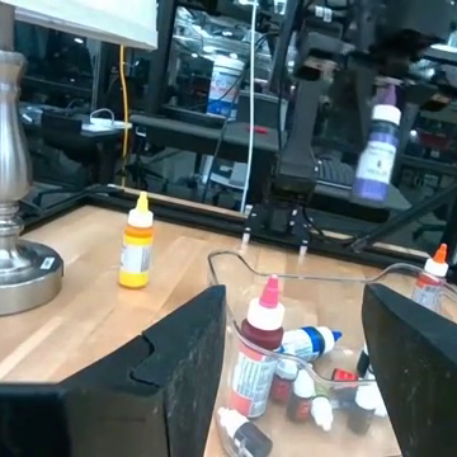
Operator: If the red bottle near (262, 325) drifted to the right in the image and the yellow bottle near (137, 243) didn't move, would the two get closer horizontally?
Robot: No.
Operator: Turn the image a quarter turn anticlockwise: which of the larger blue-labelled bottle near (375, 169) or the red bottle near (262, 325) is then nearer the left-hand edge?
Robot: The larger blue-labelled bottle.
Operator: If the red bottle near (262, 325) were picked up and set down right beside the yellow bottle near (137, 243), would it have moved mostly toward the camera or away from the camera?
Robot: Away from the camera.
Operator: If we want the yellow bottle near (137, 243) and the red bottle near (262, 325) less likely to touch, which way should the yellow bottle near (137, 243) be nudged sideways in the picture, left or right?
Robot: Left.
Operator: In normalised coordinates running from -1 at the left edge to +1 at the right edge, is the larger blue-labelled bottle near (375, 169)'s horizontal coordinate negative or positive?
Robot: Positive.
